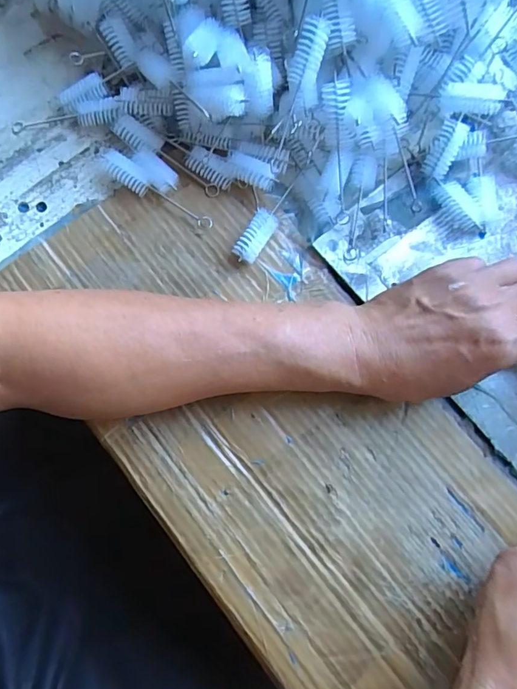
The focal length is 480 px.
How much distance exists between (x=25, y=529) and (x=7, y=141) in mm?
339

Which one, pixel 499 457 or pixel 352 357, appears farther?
pixel 499 457

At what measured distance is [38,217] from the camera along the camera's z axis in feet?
1.204

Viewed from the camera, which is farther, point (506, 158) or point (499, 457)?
point (506, 158)

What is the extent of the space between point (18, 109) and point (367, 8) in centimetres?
28.3

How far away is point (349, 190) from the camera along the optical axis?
39.0 cm

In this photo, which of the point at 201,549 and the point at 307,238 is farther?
the point at 307,238

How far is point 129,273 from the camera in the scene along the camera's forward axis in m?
0.368

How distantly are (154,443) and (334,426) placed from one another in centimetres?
13.0

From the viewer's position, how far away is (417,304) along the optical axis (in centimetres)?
33.1

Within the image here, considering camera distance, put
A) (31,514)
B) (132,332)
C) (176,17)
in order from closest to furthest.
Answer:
1. (132,332)
2. (176,17)
3. (31,514)

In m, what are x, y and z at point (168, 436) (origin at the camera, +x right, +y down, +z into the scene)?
(-0.067, 0.065, 0.345)

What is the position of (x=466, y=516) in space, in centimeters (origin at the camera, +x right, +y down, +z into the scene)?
(13.9, 11.7, 36.1)

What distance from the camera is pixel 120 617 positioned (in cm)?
43.4

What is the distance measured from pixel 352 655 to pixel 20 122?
1.540ft

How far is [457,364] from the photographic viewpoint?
31.6 cm

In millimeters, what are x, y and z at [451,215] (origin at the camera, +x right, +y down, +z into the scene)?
(147, -102, 398)

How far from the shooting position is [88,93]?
0.370 m

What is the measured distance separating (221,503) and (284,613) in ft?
0.261

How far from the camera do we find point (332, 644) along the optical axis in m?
0.334

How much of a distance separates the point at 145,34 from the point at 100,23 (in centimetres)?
3.6

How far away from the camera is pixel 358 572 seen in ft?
1.132

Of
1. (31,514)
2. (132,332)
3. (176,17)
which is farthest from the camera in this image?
(31,514)
